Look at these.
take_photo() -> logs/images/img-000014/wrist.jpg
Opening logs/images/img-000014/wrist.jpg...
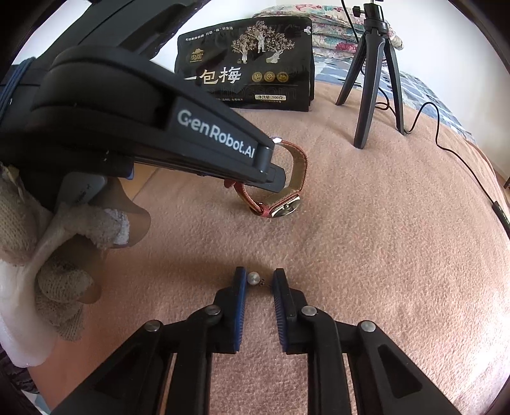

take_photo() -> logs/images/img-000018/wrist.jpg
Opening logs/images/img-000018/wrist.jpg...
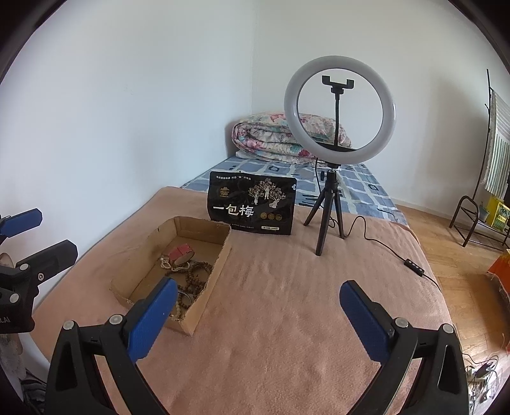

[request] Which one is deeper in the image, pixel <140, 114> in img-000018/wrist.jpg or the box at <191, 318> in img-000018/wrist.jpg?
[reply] pixel <140, 114> in img-000018/wrist.jpg
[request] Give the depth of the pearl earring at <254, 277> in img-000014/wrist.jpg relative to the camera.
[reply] 12.1 centimeters
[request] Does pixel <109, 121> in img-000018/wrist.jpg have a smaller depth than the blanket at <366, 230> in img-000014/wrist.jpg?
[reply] no
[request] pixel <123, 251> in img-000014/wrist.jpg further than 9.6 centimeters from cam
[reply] yes
